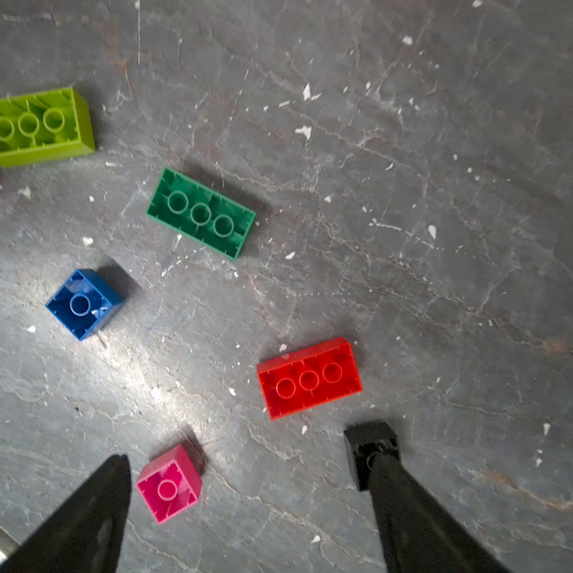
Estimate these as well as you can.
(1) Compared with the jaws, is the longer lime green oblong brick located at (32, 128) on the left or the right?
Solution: It's left for the longer lime green oblong brick located at (32, 128).
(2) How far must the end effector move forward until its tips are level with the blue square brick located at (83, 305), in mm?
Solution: About 124 mm along the axis.
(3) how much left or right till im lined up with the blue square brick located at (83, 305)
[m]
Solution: For the blue square brick located at (83, 305): 0.12 m left.
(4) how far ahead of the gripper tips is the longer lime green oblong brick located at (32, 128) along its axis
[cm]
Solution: 17 cm along the approach axis.
